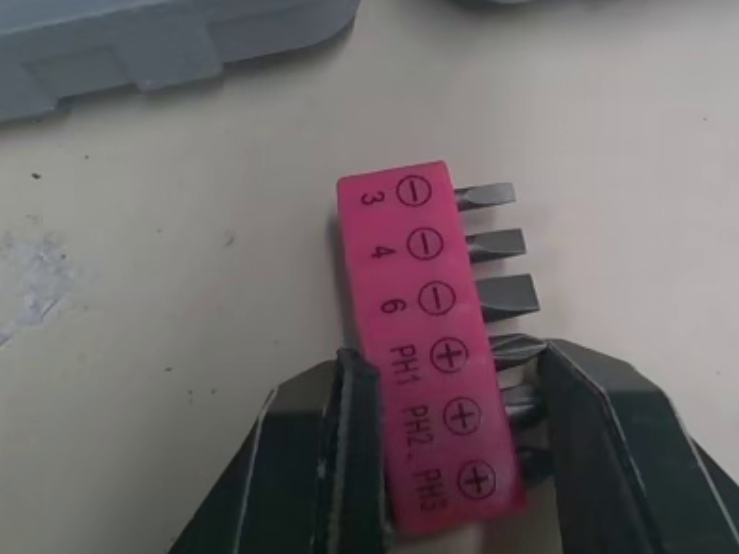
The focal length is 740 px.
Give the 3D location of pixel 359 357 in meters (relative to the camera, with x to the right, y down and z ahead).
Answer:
(-0.001, 0.010, 0.090)

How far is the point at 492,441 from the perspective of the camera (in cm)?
8.7

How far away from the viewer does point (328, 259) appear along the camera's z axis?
10.8 centimetres

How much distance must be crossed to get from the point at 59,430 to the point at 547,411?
6.6 centimetres

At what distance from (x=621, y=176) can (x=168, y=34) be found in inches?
2.74

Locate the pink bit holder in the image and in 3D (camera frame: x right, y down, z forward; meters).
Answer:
[411,260], at (0.005, -0.002, 0.093)

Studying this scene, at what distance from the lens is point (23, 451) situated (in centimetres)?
10.1

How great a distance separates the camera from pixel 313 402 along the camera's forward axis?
78mm

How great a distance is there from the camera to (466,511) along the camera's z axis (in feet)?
0.283

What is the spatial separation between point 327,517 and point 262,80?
0.078 metres

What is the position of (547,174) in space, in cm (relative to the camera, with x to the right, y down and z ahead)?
(2.7, -1.6, 11.1)

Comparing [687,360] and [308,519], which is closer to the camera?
[308,519]

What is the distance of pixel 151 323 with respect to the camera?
0.350 feet

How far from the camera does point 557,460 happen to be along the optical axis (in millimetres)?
85

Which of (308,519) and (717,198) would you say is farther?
(717,198)

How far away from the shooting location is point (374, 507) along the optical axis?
2.56 inches

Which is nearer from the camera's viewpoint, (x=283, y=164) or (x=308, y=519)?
(x=308, y=519)

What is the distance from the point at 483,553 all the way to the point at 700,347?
0.137ft
